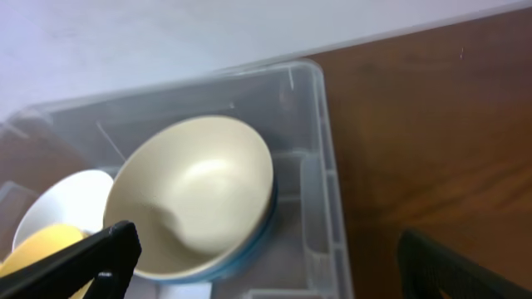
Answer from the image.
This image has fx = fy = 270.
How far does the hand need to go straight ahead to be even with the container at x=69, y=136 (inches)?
approximately 10.2 in
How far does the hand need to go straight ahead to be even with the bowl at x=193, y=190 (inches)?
approximately 7.6 in
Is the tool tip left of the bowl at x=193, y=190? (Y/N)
N
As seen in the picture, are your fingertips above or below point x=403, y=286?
above
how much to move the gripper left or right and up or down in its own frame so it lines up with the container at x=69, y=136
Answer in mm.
262 mm to the left / 63 mm down
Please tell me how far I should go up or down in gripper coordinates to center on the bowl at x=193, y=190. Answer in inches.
4.1 in down
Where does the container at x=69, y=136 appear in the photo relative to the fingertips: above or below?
above
